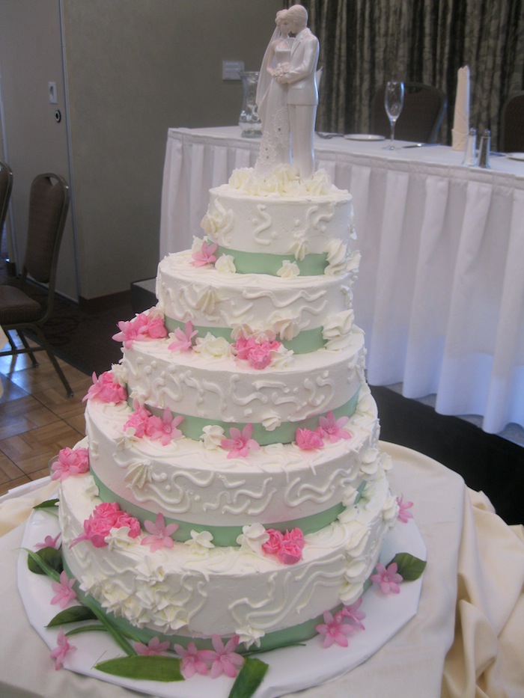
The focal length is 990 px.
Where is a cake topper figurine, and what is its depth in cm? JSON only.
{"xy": [288, 94], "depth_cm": 116.2}
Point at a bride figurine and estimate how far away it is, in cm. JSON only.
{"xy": [274, 99], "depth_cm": 117.2}
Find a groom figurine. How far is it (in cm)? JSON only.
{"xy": [302, 91], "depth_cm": 115.3}
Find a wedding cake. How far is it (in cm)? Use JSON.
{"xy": [236, 434], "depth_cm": 109.1}
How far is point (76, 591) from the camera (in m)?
1.180
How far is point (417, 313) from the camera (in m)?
1.688
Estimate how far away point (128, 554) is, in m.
1.091
